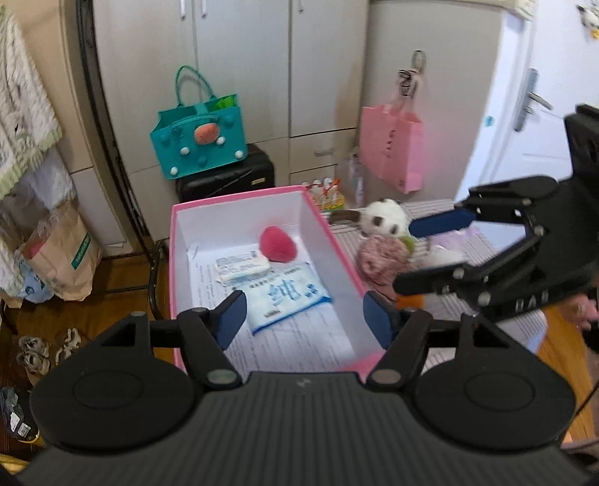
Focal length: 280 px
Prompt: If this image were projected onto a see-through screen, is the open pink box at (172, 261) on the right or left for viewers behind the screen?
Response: Right.

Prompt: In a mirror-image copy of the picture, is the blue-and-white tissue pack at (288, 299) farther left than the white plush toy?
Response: No.

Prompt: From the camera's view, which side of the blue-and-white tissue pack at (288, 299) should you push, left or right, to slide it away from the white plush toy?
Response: Right.

